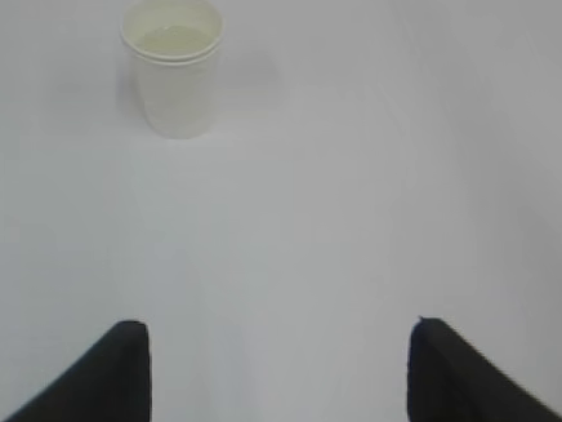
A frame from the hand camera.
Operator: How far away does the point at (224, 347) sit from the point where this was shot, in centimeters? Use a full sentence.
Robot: The distance from the camera to the point at (224, 347) is 37.3 centimeters.
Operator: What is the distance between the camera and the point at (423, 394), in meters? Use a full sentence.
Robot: Looking through the camera, the point at (423, 394) is about 0.109 meters away.
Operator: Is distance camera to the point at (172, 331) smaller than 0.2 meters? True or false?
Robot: False.
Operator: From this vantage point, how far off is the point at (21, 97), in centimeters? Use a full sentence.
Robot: The distance between the lens and the point at (21, 97) is 49.3 centimeters.
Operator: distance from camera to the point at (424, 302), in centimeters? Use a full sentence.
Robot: The camera is separated from the point at (424, 302) by 39.6 centimeters.
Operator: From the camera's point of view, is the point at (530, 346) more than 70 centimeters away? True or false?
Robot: False.
